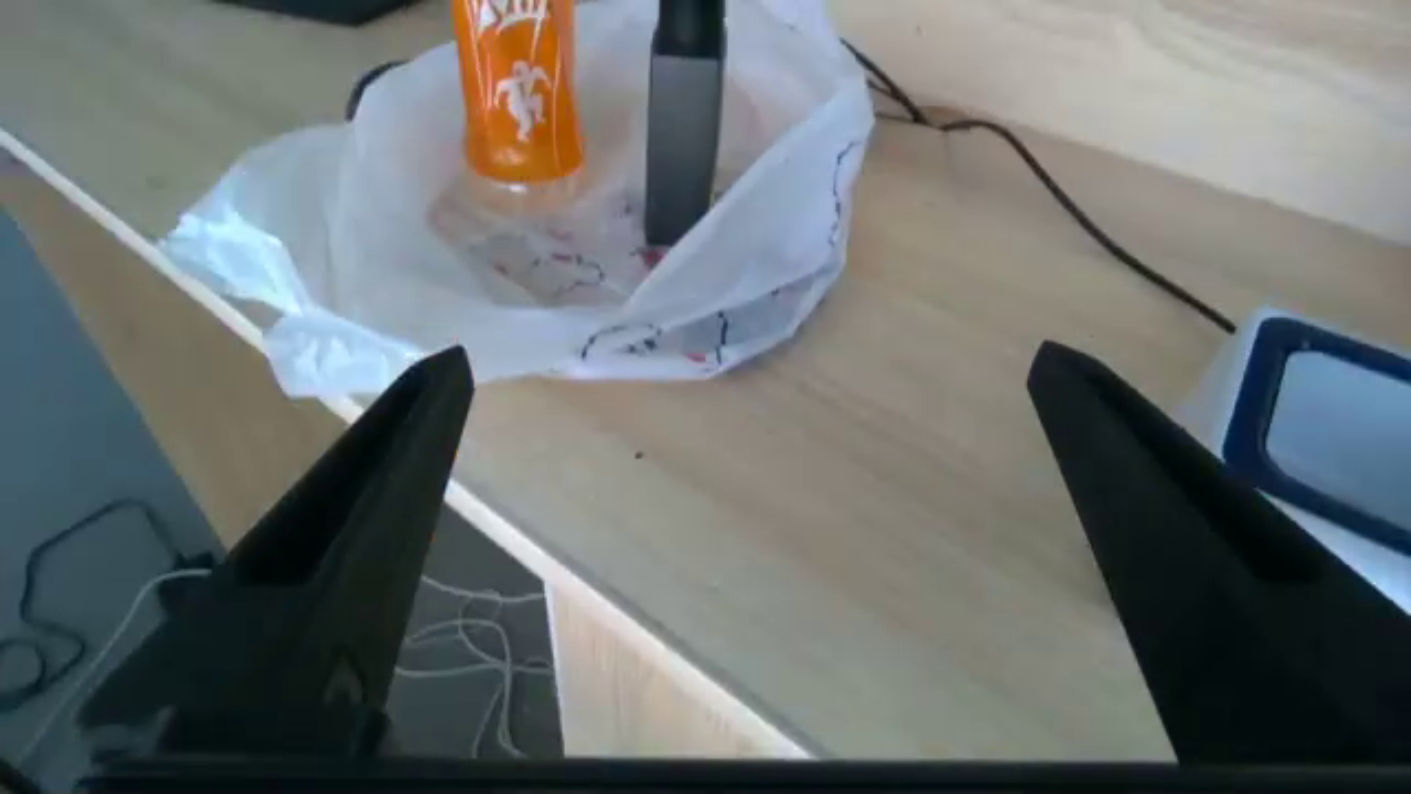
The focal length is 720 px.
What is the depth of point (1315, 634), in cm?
7.0
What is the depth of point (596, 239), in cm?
34.9
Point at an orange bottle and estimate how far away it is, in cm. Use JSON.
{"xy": [523, 89], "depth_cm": 33.5}
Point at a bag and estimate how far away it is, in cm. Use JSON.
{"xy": [331, 263], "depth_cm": 27.5}
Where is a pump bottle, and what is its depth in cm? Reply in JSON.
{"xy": [686, 111], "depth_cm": 31.0}
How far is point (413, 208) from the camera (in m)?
0.34
